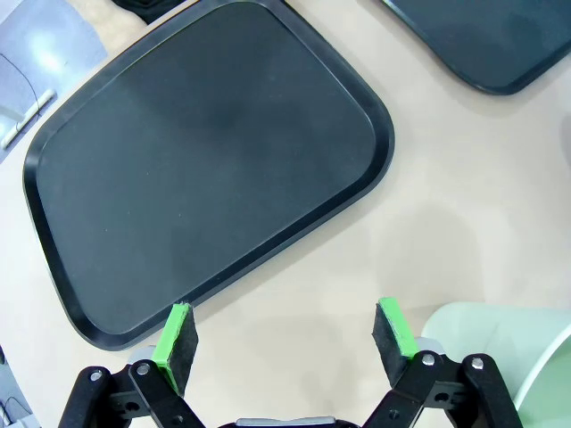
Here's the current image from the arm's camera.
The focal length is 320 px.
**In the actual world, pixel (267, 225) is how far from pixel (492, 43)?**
30.2 centimeters

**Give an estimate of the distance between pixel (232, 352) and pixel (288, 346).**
4.8 centimeters

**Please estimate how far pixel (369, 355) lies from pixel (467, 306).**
8.8 centimeters

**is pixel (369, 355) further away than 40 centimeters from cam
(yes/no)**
no

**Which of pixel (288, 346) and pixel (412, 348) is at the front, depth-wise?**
pixel (412, 348)

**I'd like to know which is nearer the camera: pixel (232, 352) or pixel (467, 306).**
pixel (467, 306)

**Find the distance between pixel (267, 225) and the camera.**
26.0 centimeters

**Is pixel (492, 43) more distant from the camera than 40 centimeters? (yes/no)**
no

